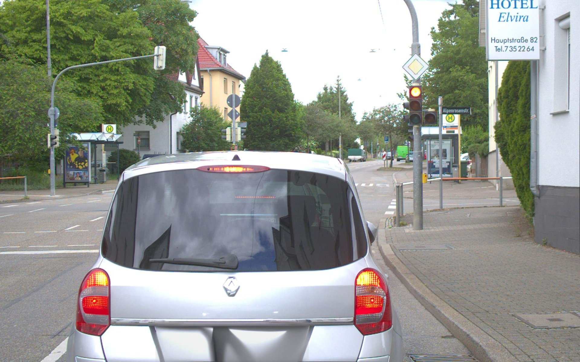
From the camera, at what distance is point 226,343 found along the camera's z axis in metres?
4.79

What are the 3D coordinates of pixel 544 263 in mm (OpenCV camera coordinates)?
(3426, 1144, 13814)

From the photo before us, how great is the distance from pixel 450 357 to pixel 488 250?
26.6ft

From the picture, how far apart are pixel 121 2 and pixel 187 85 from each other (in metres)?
6.93

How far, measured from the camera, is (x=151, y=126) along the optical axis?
79.0 metres

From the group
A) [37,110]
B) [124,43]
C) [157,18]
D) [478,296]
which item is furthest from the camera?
[157,18]

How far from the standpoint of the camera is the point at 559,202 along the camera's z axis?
15.7m

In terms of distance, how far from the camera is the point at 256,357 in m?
4.77

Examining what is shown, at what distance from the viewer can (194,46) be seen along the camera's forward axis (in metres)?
68.7

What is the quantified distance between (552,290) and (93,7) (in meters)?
55.3

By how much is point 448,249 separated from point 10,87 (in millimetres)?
37896

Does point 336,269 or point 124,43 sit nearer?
point 336,269

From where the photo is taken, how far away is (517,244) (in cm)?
1695

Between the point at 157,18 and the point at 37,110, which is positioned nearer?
the point at 37,110

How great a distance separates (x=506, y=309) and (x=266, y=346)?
5660 mm

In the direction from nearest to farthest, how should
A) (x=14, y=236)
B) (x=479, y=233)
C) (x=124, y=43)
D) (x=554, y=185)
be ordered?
(x=554, y=185) < (x=479, y=233) < (x=14, y=236) < (x=124, y=43)

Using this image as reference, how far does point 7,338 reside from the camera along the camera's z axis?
8837 millimetres

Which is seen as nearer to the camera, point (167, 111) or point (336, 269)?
point (336, 269)

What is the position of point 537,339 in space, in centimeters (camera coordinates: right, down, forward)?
(200, 129, 827)

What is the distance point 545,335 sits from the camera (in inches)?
330

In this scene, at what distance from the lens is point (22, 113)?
49762 mm

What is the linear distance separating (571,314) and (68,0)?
58401 mm

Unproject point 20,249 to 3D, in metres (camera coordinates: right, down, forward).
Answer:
(-4.66, 1.26, 18.04)
